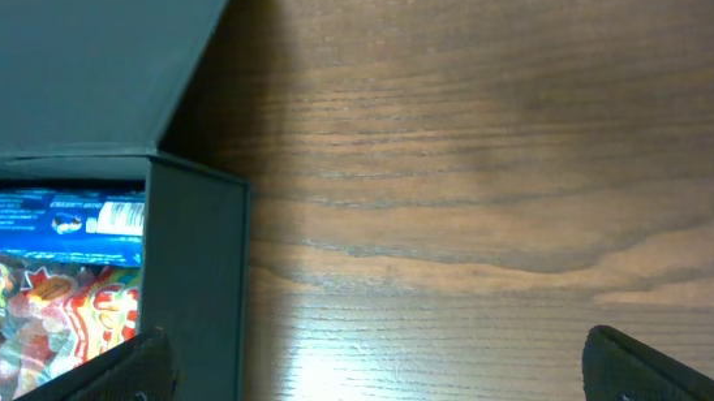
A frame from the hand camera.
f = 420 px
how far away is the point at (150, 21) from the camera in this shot Roughly 231 millimeters.
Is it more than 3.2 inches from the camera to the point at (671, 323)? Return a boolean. True
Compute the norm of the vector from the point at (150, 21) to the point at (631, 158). Roughly 259 millimeters.
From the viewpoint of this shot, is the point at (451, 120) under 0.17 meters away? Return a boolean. False
